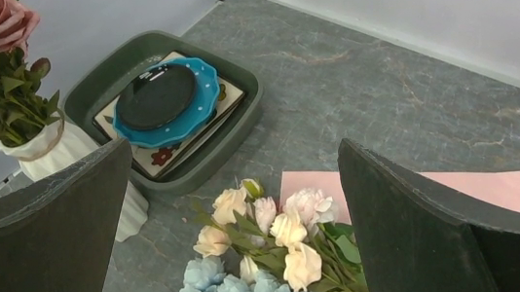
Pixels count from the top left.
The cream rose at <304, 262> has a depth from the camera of 395 mm.
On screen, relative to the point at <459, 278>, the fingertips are higher.
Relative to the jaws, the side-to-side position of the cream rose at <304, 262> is 71 mm to the right.
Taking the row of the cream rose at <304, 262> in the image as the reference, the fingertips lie above it.
